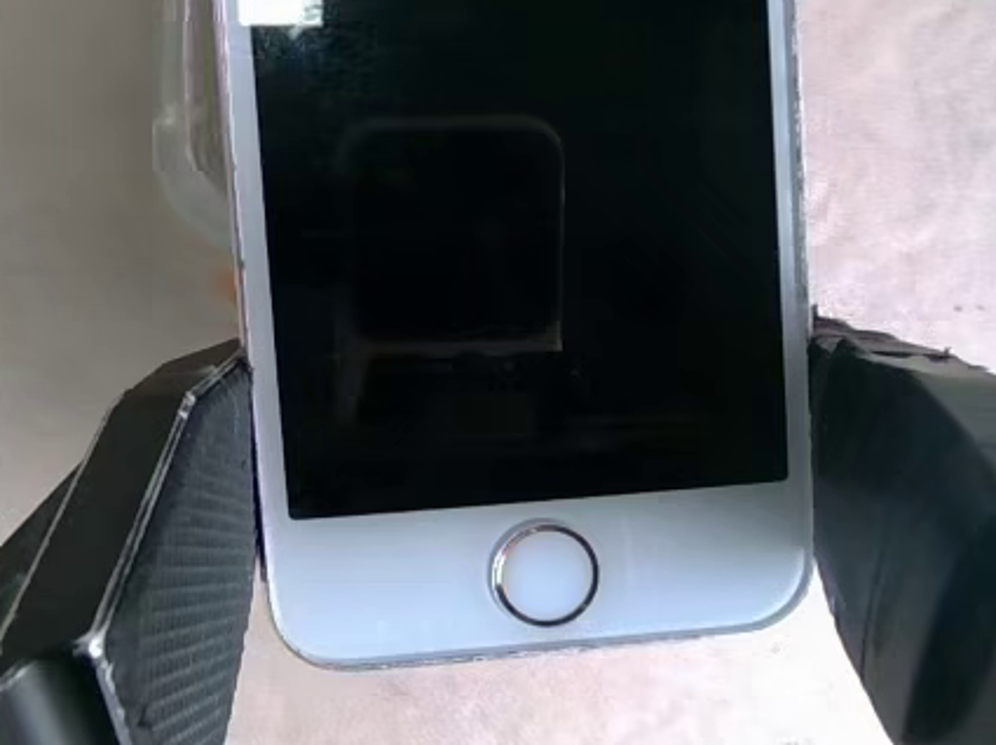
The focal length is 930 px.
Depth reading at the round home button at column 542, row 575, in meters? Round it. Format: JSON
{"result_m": 0.09}
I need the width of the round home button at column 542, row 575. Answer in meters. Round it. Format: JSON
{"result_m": 0.01}
